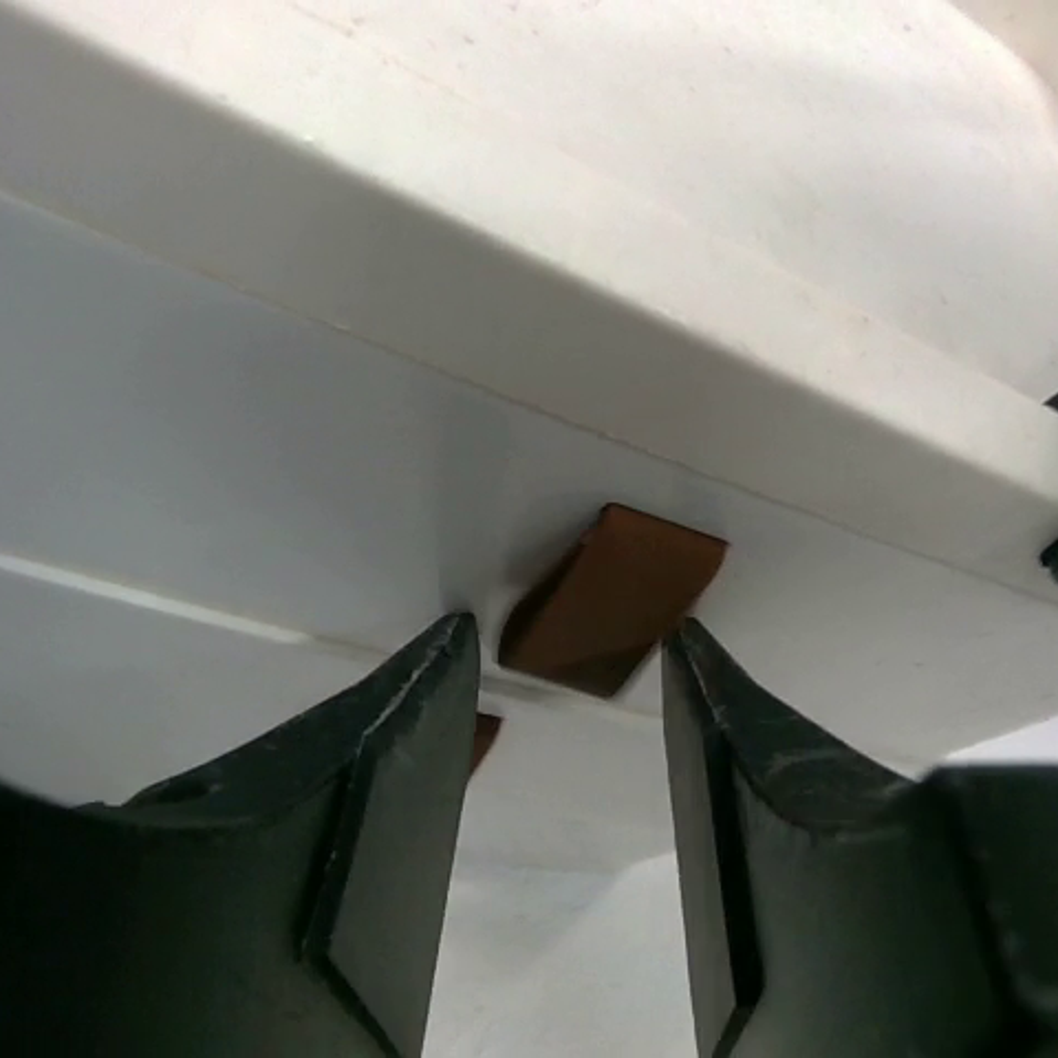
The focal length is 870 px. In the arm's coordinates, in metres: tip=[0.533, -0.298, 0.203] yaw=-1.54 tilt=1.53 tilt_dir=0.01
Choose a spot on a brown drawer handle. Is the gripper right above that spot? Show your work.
Brown drawer handle: pixel (611, 600)
Going straight down, the gripper lands at: (567, 634)
Gap right in the picture ≈ -0.003 m
Gap up in the picture ≈ -0.007 m (measured parallel to the ground, though from here the point appears above the landing spot)
Picture right, in the arm's axes = (cos(yaw), sin(yaw)) = (cos(-1.54), sin(-1.54)) = (0.031, -1.000)
Picture up, in the arm's axes = (-sin(yaw), cos(yaw)) = (1.000, 0.031)
Move = gap right × picture right + gap up × picture up = -0.003 × (0.031, -1.000) + (-0.007) × (1.000, 0.031) = (-0.007, 0.003) m
New position = tip + move = (0.533, -0.298) + (-0.007, 0.003) = (0.526, -0.295) m
Length of the move = √((-0.007)² + 0.003²) = 0.008 m
Lined up (within 0.02 m)? 0.008 < 0.02, so yes
